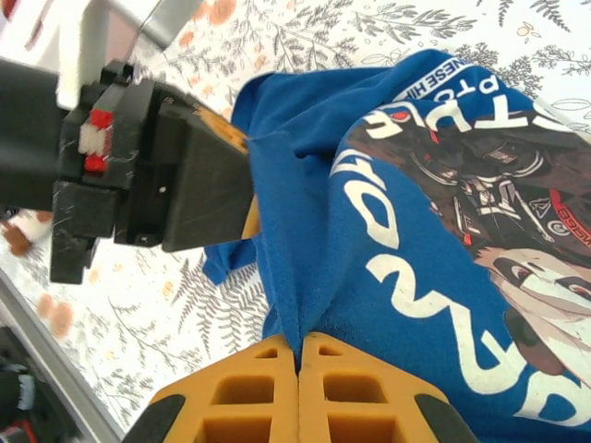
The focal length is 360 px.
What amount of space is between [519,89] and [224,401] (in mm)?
281

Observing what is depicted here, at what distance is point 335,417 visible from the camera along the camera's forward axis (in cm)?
5.9

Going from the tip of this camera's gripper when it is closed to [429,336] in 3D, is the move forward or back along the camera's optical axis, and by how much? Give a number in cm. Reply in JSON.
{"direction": "forward", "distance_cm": 3.3}

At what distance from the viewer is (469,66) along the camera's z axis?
25.0 centimetres

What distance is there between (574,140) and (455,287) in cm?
14.2

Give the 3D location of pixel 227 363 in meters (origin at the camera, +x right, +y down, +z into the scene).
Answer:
(-0.014, 0.030, 0.075)

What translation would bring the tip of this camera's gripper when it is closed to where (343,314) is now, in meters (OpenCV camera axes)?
(0.014, -0.005, 0.021)

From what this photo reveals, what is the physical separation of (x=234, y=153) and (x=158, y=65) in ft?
1.24

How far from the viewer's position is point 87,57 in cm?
12.4

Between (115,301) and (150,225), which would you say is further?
(115,301)

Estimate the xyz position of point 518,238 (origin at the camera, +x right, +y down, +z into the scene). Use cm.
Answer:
(11.6, 0.9, 18.9)

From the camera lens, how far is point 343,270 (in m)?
0.12

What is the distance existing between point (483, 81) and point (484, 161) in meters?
0.07

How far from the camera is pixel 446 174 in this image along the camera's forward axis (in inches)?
8.47

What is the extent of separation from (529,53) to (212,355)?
0.34 metres

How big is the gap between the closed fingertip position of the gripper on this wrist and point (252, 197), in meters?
0.08

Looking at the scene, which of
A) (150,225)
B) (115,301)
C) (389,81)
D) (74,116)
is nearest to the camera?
(74,116)

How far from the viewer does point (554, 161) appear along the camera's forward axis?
0.21 m

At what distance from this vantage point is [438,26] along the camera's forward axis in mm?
294

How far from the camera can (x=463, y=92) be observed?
0.810 feet

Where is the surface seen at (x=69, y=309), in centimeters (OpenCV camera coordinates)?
(-26.1, 10.2, 41.5)

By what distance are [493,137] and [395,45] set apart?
13.1 centimetres

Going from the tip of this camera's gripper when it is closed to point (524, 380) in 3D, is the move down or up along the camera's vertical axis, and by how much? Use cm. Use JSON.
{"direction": "down", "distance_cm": 2.4}

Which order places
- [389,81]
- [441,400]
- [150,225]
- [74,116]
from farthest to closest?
[389,81] > [150,225] > [74,116] > [441,400]

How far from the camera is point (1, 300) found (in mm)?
482

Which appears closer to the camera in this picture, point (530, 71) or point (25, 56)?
point (530, 71)
